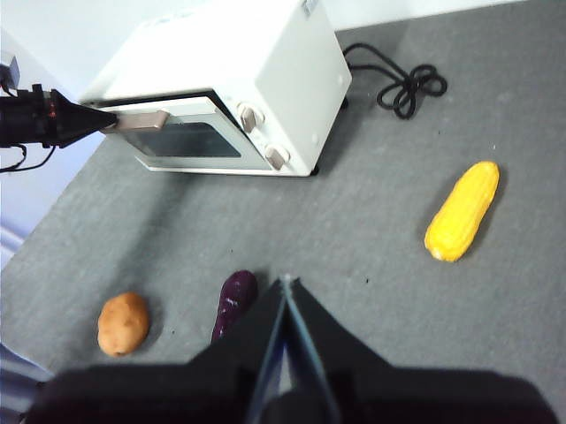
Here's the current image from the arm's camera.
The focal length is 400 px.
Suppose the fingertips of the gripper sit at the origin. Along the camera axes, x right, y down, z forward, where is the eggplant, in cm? (-6.2, 7.7, 35.7)
